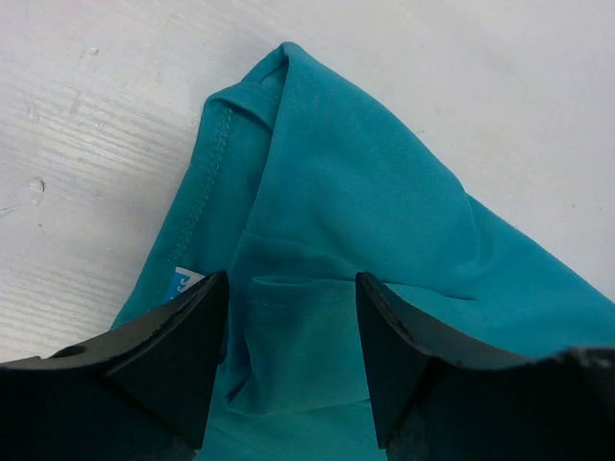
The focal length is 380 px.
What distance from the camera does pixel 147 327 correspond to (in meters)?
0.090

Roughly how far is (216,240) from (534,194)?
0.192 metres

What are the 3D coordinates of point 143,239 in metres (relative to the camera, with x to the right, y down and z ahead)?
(-0.067, 0.002, 0.156)

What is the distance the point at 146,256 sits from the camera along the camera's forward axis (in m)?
0.158

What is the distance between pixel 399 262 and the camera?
6.97 inches

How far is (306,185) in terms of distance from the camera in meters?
0.156

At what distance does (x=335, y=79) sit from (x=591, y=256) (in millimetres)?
222

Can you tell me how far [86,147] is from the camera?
146mm

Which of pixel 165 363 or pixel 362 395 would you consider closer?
pixel 165 363

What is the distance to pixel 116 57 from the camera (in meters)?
0.145

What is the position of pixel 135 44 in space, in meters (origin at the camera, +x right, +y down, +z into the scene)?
(-0.067, -0.075, 0.147)

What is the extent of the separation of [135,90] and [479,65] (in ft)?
0.571

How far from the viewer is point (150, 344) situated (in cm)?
7.9

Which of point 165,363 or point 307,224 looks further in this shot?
point 307,224

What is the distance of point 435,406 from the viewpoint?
61 millimetres

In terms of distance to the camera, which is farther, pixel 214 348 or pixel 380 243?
pixel 380 243

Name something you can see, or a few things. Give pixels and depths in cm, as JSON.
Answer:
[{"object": "teal shirt", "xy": [384, 221], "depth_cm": 17.1}]

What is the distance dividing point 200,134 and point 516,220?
187 millimetres
